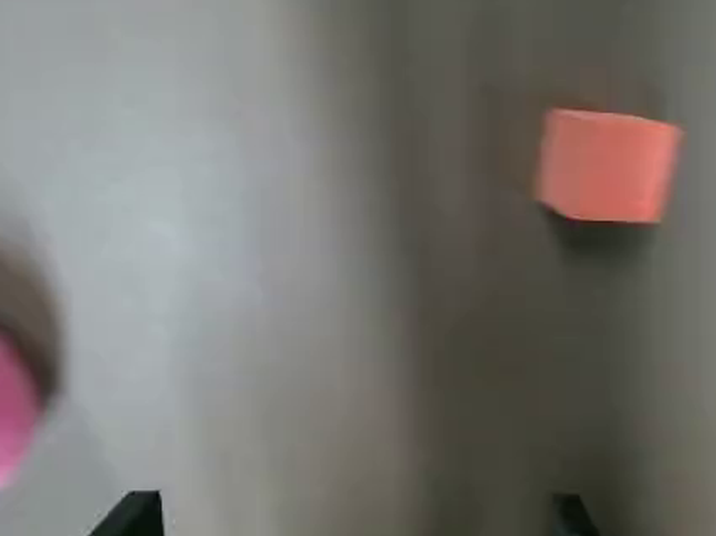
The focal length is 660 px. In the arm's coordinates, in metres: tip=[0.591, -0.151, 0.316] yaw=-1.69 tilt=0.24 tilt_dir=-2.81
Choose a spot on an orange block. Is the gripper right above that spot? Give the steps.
Orange block: at (609, 166)
Going straight down, the gripper lands at: (339, 208)
Gap right in the picture ≈ 0.168 m
Gap up in the picture ≈ 0.035 m
Picture right, in the arm's axes = (cos(yaw), sin(yaw)) = (cos(-1.69), sin(-1.69)) = (-0.119, -0.993)
Picture up, in the arm's axes = (-sin(yaw), cos(yaw)) = (0.993, -0.119)
Move = gap right × picture right + gap up × picture up = 0.168 × (-0.119, -0.993) + 0.035 × (0.993, -0.119) = (0.015, -0.171) m
Target = tip + move = (0.591, -0.151) + (0.015, -0.171) = (0.606, -0.322) m
Distance to move = √(0.015² + (-0.171)²) = 0.172 m
Lined up (within 0.02 m)? 0.172 ≥ 0.02, so no
